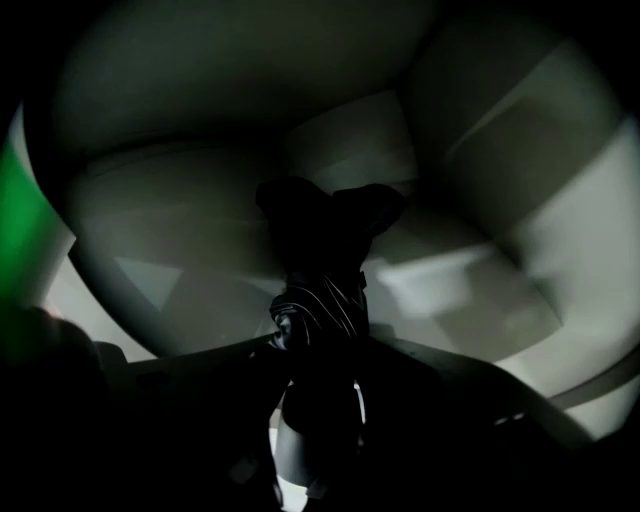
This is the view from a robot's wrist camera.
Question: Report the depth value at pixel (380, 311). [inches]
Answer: 6.4 in

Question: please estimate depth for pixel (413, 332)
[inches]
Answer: 5.0 in

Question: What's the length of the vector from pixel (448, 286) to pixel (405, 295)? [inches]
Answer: 2.0 in

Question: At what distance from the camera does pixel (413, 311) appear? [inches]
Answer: 5.6 in

